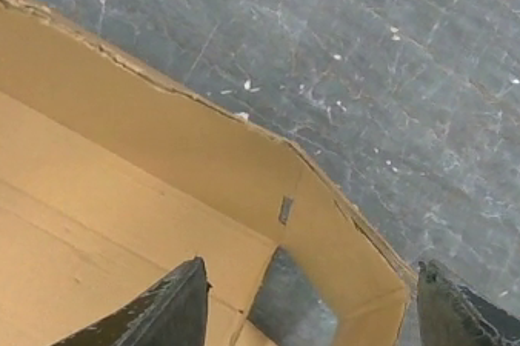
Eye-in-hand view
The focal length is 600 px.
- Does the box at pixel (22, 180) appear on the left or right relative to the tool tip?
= left
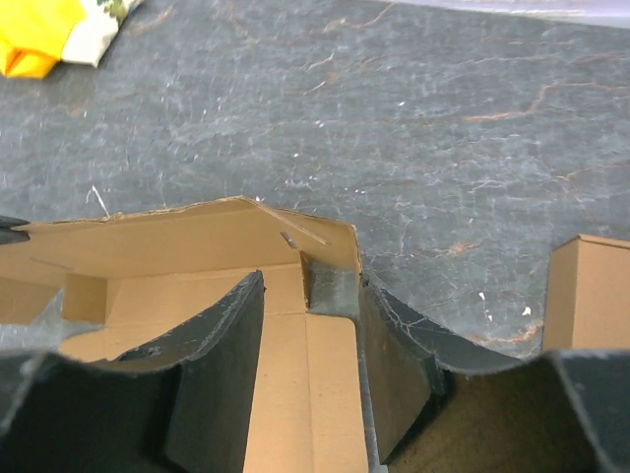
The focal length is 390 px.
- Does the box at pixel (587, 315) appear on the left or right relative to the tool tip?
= right
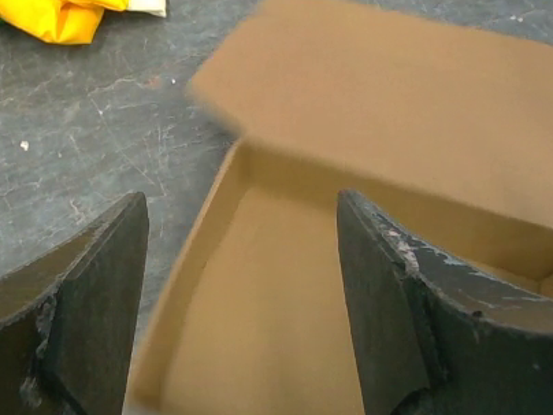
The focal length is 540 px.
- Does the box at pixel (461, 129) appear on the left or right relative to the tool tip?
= right
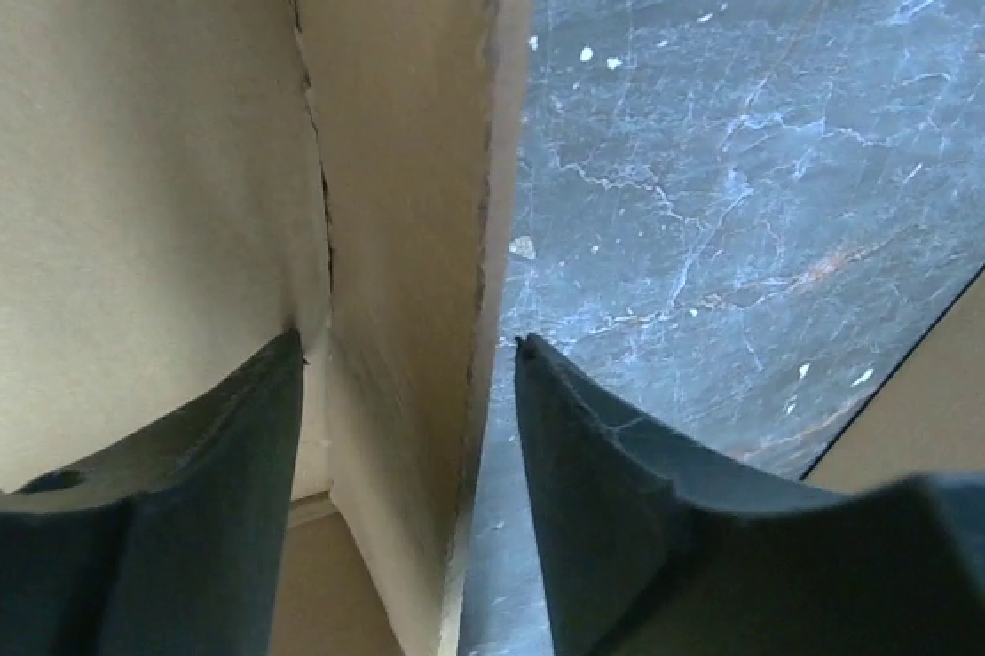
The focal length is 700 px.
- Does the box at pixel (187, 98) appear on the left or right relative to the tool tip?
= left
